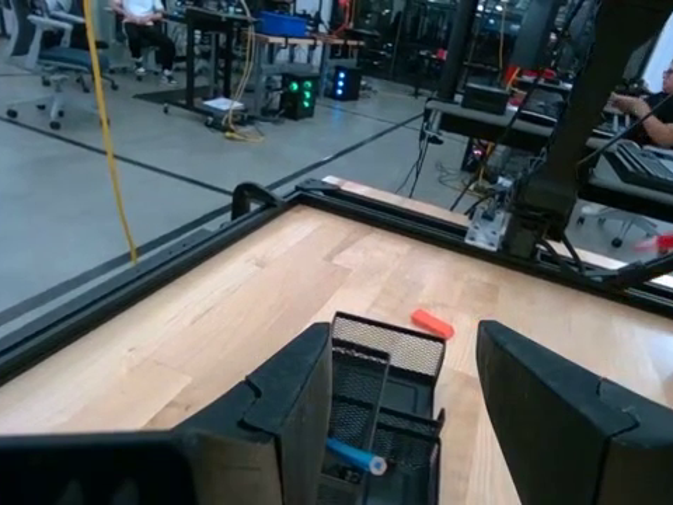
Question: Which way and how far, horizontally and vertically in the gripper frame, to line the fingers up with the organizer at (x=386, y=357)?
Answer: Right by 0.004 m, then down by 0.108 m.

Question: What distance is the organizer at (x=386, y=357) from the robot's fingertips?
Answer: ~0.194 m.

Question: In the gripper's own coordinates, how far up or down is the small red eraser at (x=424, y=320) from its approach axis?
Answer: Down by 0.189 m.

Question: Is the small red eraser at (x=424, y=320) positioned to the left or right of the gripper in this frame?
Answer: Right.

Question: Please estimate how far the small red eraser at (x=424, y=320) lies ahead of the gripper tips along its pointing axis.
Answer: ~0.365 m.

